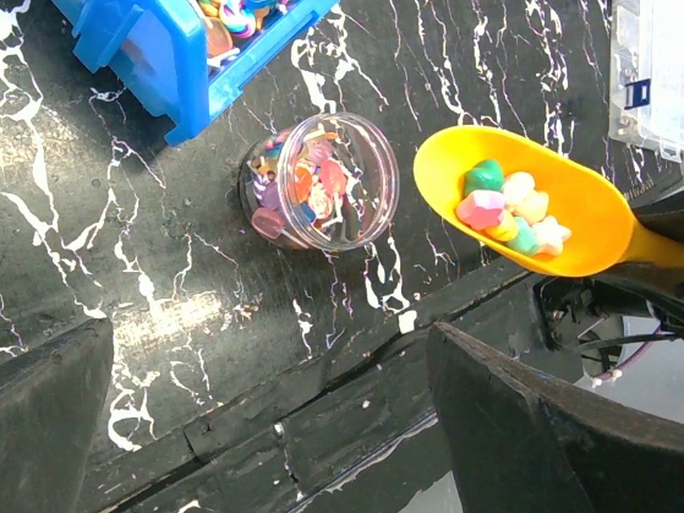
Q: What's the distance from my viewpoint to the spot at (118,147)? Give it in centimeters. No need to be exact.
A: Roughly 30 cm
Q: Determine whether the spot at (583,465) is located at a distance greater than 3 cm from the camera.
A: Yes
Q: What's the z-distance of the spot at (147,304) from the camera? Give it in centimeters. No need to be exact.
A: Roughly 31 cm
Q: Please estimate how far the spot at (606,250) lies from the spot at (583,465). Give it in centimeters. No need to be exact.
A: Roughly 25 cm
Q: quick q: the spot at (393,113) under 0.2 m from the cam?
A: No
